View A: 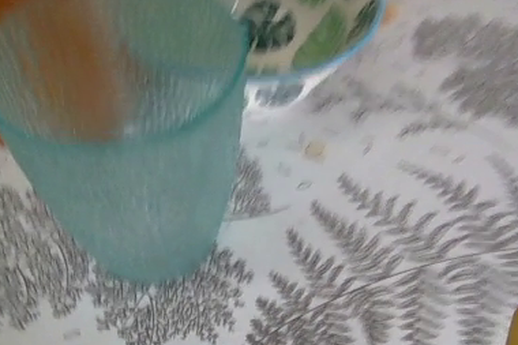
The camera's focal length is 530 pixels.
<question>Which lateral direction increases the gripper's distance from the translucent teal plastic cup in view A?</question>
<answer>Right.</answer>
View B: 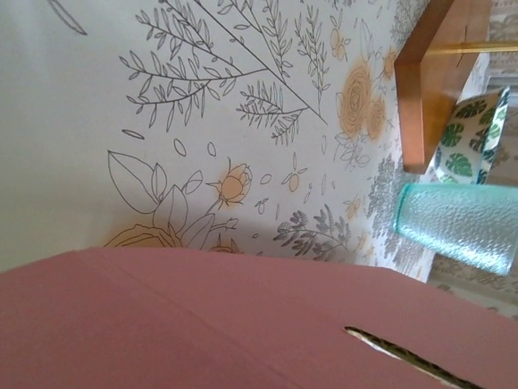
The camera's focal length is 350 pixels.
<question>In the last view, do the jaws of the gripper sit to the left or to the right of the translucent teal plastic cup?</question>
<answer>Left.</answer>
